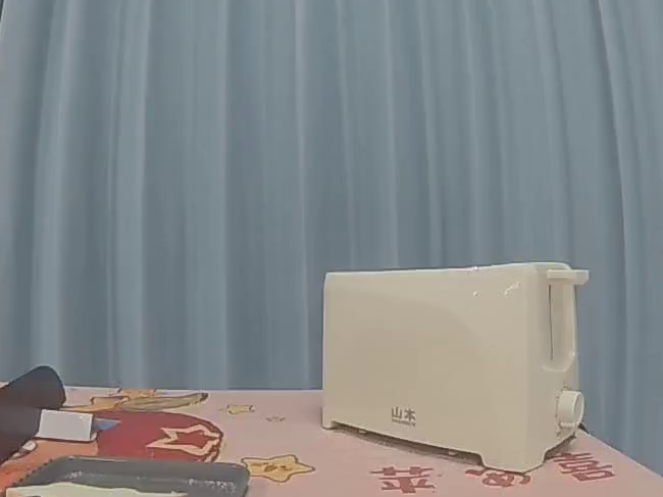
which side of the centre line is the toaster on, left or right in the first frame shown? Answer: right
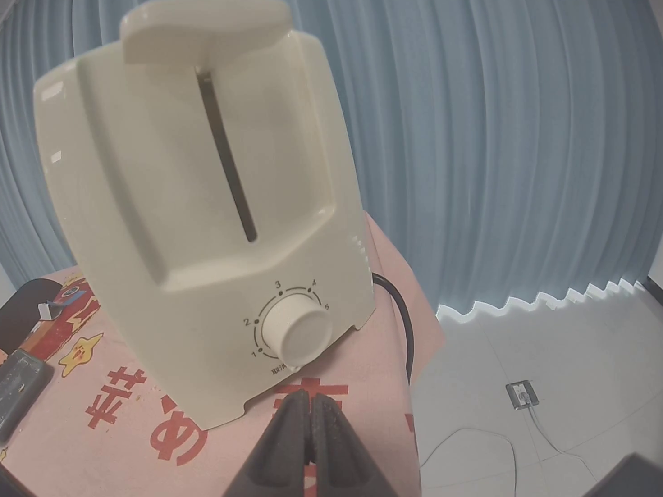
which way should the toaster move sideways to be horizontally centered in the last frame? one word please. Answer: right
